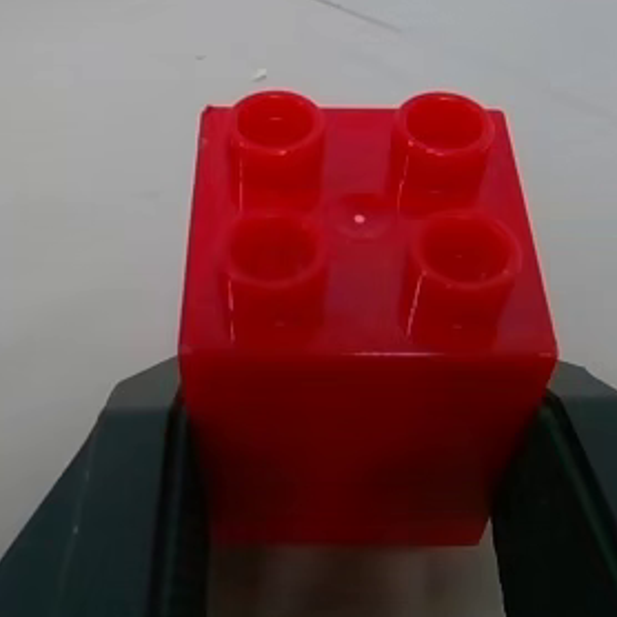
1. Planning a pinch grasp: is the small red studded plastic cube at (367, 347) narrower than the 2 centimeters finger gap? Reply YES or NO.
NO
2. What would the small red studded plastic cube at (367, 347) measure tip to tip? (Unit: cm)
4.5 centimeters
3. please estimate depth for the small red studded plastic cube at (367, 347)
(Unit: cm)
7.0 centimeters
